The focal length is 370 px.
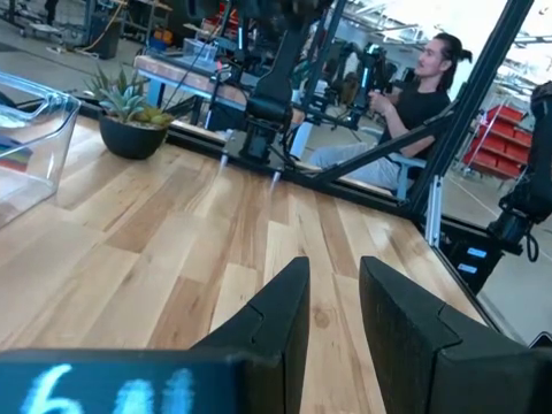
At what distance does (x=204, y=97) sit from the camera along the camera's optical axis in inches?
76.14

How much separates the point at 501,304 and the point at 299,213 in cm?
258.7

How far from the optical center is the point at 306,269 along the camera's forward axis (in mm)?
96

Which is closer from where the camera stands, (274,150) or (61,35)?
(274,150)

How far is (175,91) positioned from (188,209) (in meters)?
1.522

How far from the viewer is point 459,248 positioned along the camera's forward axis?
0.796 m

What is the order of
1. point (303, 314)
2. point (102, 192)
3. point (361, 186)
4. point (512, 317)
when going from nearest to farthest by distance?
point (303, 314)
point (102, 192)
point (361, 186)
point (512, 317)

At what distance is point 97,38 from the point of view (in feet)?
14.490

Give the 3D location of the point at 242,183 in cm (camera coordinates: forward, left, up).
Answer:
(67.6, 5.9, 4.2)

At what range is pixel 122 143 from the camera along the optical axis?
58.9 cm

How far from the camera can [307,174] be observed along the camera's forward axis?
2.545 ft

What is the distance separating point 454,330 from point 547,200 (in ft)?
2.763

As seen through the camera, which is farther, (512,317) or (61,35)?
(61,35)

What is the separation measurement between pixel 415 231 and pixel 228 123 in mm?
1391

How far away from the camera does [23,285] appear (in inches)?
12.35

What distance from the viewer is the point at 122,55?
4493 millimetres

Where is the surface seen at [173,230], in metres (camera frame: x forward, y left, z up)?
(0.459, 0.123, -0.028)

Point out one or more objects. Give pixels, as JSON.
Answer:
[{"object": "person", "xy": [412, 102]}]
